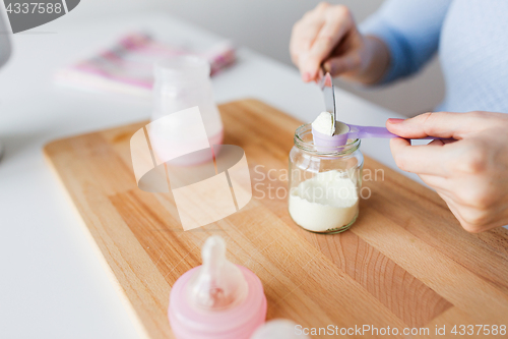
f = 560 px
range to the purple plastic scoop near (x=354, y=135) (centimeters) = 43.3
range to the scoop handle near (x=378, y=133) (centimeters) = 42.3
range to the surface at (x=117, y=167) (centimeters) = 54.1
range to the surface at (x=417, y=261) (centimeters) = 42.1
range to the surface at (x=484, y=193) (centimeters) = 36.2
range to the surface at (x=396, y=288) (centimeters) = 39.6
